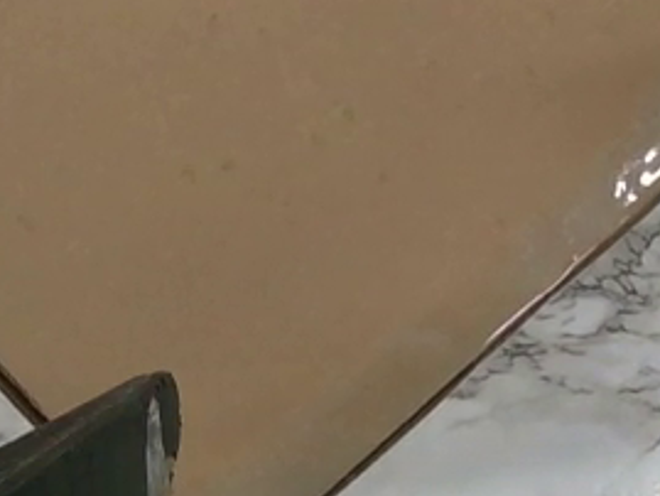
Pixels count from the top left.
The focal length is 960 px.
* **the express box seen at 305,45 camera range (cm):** 27.4
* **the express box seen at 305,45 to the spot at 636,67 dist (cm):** 9.5
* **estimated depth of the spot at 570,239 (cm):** 26.8
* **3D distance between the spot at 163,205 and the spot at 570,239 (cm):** 11.4
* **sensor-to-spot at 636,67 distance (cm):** 26.9
